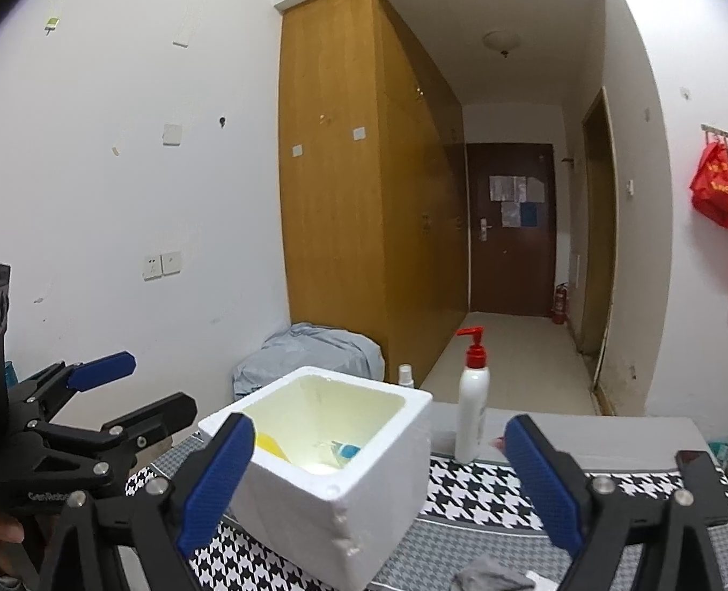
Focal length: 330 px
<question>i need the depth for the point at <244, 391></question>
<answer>Roughly 1.33m from the viewpoint.</answer>
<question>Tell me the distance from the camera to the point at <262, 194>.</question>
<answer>Roughly 1.57m from the viewpoint.</answer>
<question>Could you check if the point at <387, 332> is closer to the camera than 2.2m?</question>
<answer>Yes</answer>
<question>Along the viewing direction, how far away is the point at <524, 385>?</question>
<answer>Maybe 2.02m.</answer>
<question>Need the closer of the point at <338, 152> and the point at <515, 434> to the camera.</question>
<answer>The point at <515, 434> is closest.</answer>
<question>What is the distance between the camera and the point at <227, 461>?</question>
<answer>0.09m, roughly.</answer>
